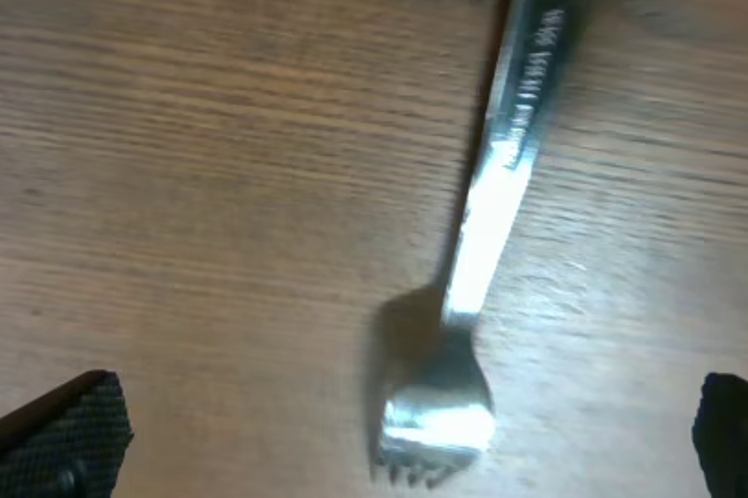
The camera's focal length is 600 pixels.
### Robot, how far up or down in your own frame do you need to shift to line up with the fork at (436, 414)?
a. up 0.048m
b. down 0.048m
b

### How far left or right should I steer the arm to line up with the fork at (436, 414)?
right 0.008m

